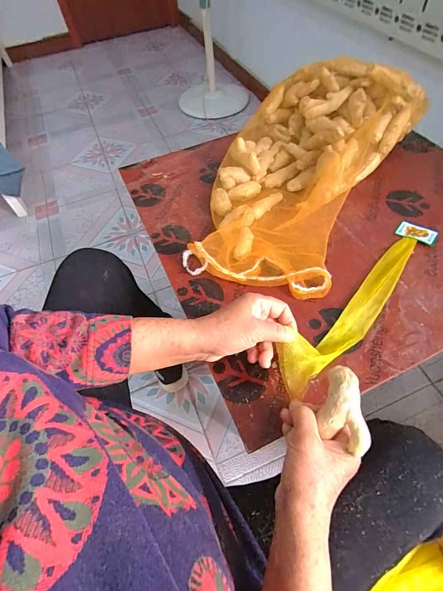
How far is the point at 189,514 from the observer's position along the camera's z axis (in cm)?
21.9

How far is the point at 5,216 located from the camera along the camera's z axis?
1305 millimetres

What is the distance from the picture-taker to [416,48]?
0.925 m

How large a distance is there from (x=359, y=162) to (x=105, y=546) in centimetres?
65.0

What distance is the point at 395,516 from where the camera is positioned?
0.317 metres

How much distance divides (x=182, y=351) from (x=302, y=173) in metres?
0.439

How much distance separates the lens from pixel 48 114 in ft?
6.049

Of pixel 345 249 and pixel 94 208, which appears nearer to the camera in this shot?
pixel 345 249

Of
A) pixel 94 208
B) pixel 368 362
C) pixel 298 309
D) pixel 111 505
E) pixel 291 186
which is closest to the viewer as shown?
pixel 111 505

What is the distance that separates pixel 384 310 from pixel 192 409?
0.581 metres

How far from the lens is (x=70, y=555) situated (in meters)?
0.144

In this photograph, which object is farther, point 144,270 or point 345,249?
point 144,270

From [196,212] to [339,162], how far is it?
26.2 cm

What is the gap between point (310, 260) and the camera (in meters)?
0.490

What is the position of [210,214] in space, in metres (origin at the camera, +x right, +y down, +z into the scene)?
(-0.019, -0.143, 0.561)

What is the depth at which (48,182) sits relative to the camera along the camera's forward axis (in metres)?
1.433

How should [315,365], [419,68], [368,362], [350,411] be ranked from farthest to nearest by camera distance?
[419,68], [368,362], [315,365], [350,411]

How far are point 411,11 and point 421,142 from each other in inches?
21.50

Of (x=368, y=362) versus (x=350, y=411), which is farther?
(x=368, y=362)

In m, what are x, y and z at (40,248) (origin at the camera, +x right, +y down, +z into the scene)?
(-0.709, -0.183, 1.239)

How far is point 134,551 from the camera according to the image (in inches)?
5.85

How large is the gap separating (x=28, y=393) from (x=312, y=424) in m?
0.243

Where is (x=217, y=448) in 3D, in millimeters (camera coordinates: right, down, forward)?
(-11, 382, 790)
